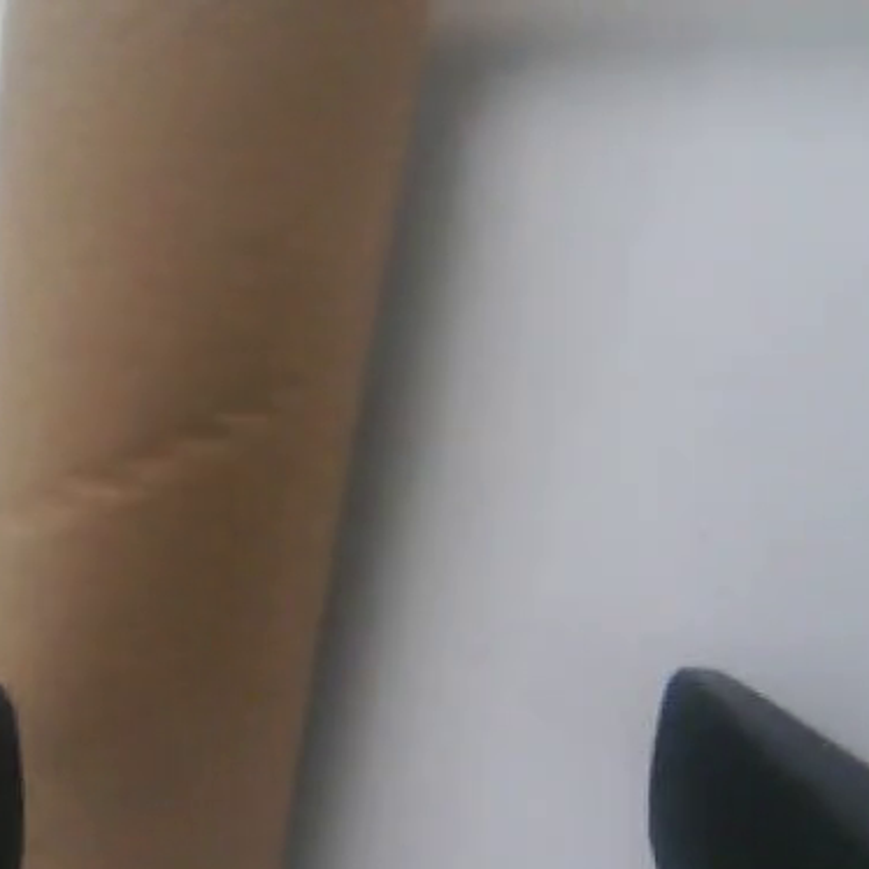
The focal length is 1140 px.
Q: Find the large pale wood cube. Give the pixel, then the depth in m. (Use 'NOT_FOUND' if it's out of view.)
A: NOT_FOUND
Q: Does this frame include the long brown cardboard tube?
A: yes
